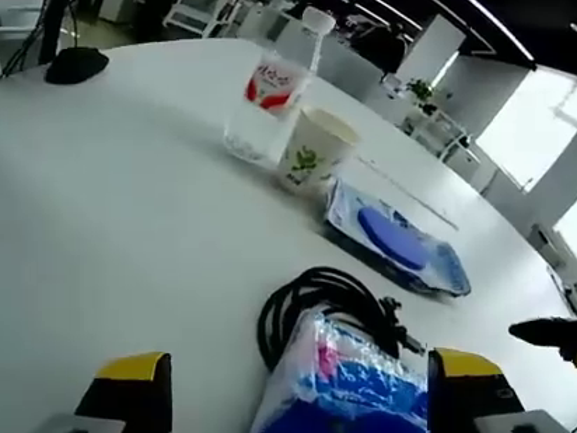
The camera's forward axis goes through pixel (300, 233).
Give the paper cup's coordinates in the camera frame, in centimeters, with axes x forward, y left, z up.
(26.8, -2.2, 7.9)
